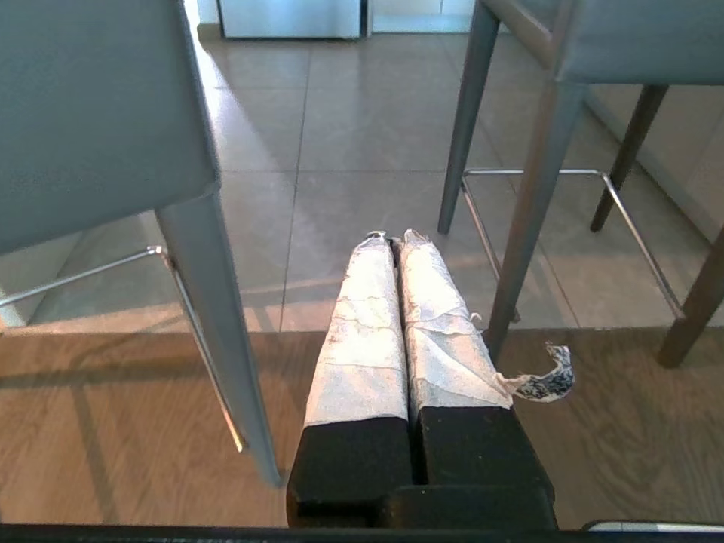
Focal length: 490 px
> The surface at 67,346 — depth? I need it in metres.
0.924 m.
> What depth does the camera see the surface at 367,161 at? I need it in metres.
1.457 m.
> What's the length of the vector from the surface at 29,49 to the surface at 286,145? I need it in metres.
1.273 m.
